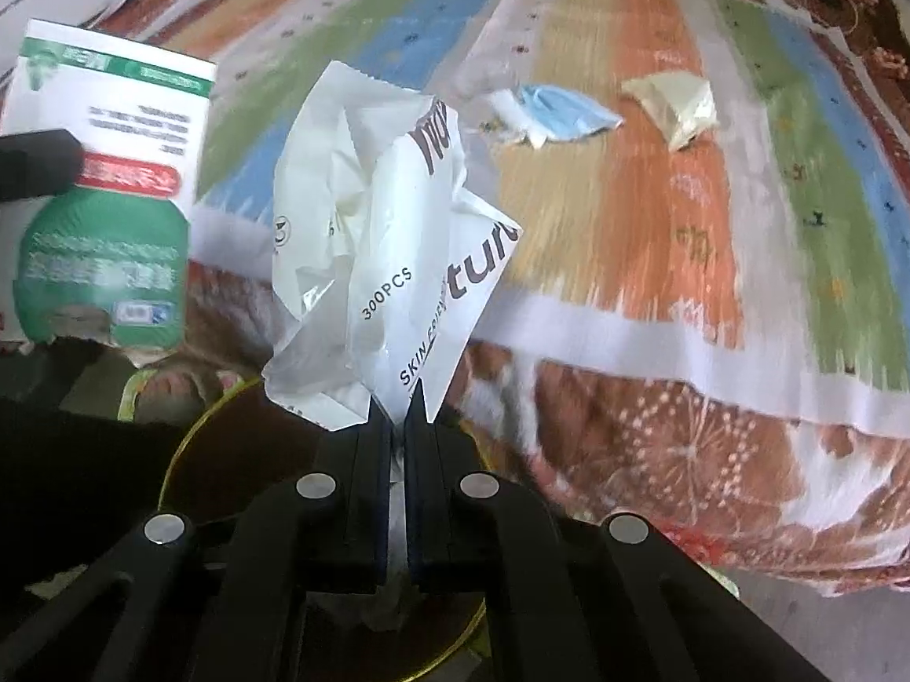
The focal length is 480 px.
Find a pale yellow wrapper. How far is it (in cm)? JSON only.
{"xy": [677, 102], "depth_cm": 36.3}
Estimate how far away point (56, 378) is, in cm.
87.2
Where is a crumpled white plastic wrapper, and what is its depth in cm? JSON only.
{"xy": [390, 227], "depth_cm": 11.4}
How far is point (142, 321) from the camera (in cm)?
14.0
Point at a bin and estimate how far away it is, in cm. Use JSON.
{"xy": [210, 432], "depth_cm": 34.3}
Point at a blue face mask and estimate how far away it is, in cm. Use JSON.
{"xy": [563, 110], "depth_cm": 40.7}
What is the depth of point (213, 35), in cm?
67.6
